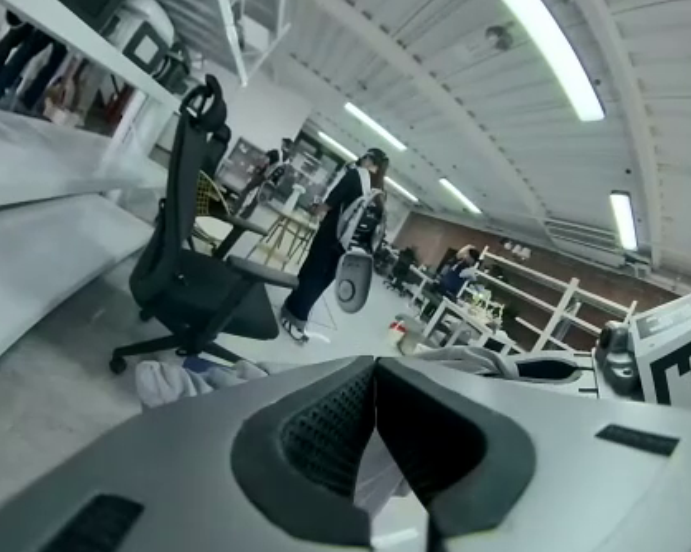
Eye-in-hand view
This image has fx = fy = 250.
Q1. In terms of distance from the camera, by what margin does the surface at (526, 304) exceed the surface at (448, 136) in metres? Format: JSON
A1. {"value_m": 0.49}

Q2. Given the surface at (604, 243) and the surface at (364, 7), return the one farther from the camera. Format: JSON
A2. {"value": "surface at (604, 243)"}

Q3. Guess how far the surface at (402, 333) is from the lens. Answer in metres. Format: JSON
A3. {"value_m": 2.80}

Q4. Tell me the distance from the viewpoint to the surface at (471, 316). Answer in metres. Format: JSON
A4. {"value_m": 2.42}

Q5. How far does the camera sit from the surface at (481, 304) in metres? Format: JSON
A5. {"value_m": 2.72}

